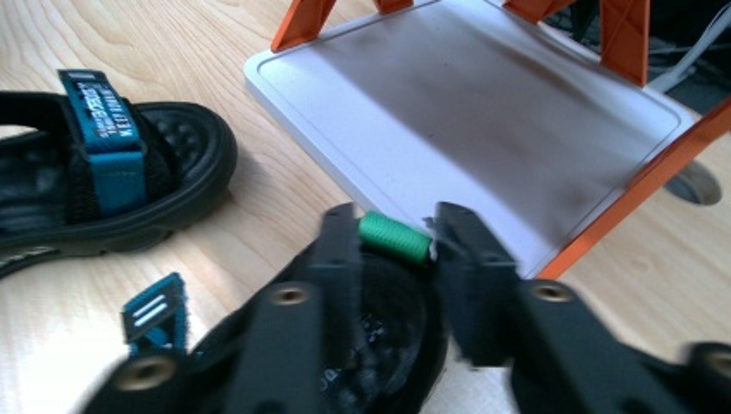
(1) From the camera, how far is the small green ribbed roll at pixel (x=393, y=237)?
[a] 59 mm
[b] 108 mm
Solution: b
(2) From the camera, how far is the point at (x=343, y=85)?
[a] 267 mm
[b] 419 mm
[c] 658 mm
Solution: a
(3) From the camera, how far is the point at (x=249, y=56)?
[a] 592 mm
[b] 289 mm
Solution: b
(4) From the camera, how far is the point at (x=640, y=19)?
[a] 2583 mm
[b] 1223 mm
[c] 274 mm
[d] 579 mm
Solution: c
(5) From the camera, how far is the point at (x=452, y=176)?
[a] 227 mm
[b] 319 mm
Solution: a
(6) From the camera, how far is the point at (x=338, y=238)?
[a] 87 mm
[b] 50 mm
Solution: a
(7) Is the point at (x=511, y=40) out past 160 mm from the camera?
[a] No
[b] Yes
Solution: b
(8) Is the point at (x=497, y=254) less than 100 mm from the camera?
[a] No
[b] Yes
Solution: b
